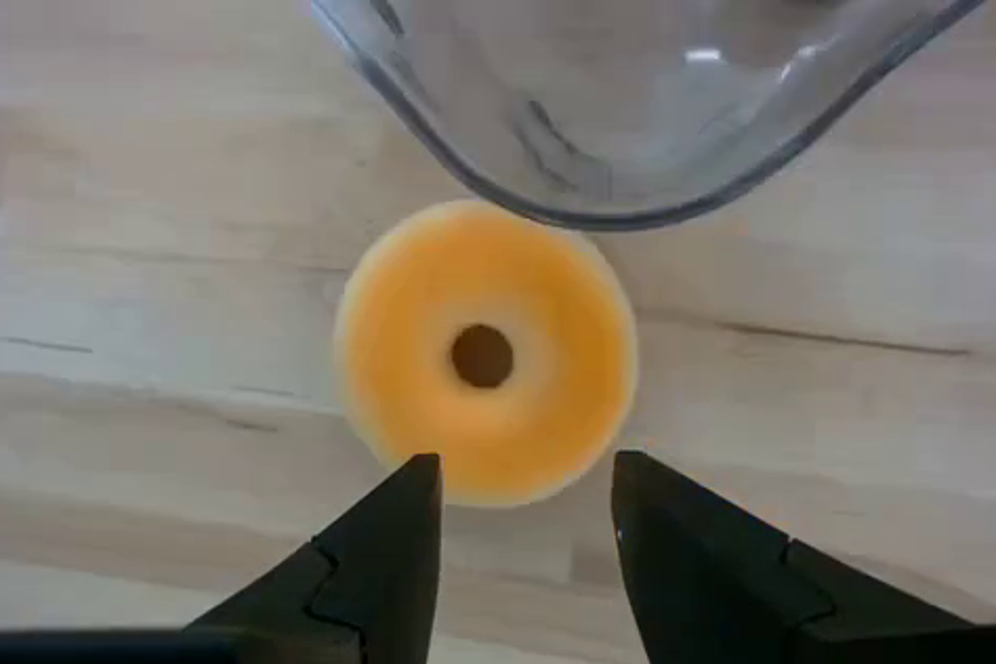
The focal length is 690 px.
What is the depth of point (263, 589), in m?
0.06
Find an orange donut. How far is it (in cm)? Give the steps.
Position in the image: (486, 339)
Edges: (338, 309), (627, 407)
Span in pixels = sqrt((627 - 338)^2 + (407 - 309)^2) = 305 px
Actual span ≈ 7.9 cm
Depth = focal length * actual span / span in pixels = 690 * 7.9 / 305 = 17.9 cm
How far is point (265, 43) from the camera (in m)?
0.20
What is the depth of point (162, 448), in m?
0.23
